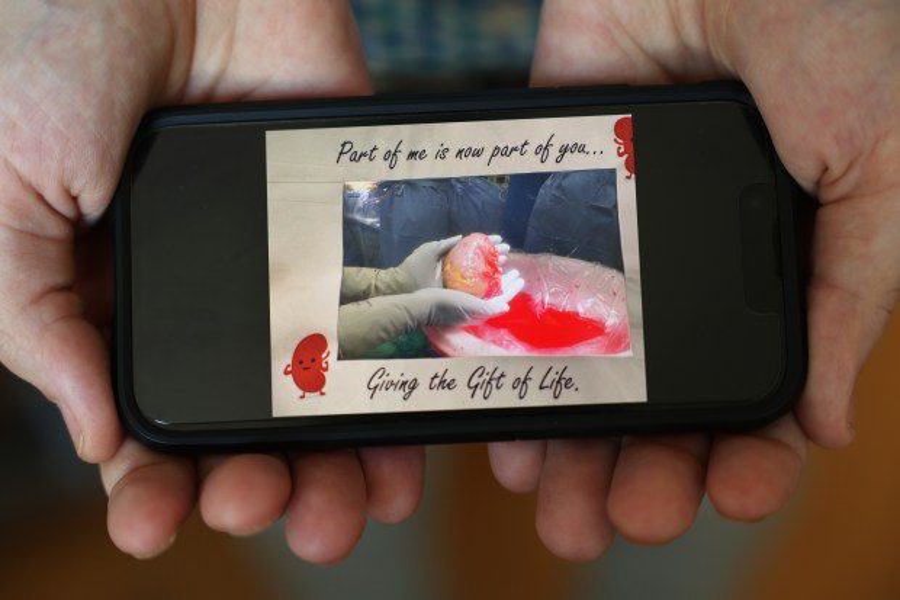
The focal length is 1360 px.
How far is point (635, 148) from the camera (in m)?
0.30
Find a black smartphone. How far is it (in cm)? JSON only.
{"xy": [423, 211], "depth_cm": 30.4}
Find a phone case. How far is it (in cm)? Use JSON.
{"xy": [468, 188], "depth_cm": 30.4}
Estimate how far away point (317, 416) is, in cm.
30.0
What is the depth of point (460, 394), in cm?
30.0
